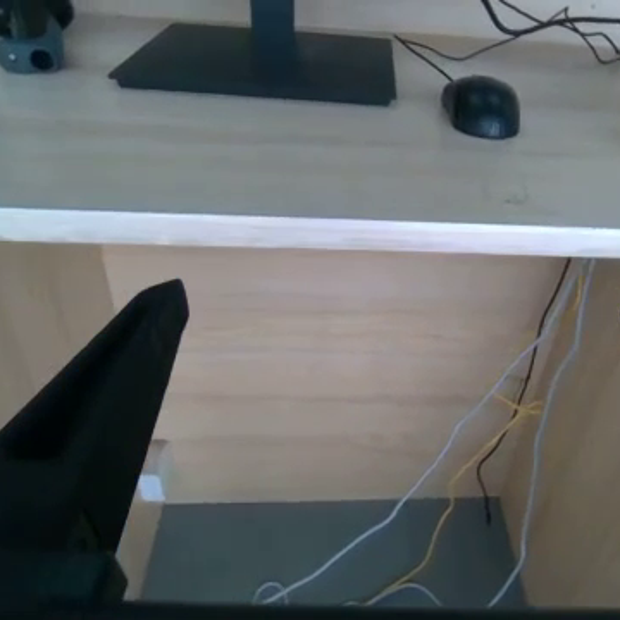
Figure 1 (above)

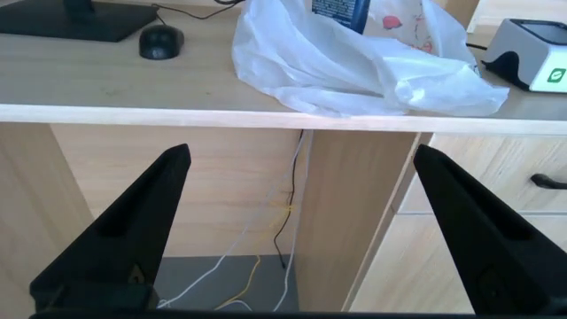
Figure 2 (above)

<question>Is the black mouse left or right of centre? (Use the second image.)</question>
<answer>left</answer>
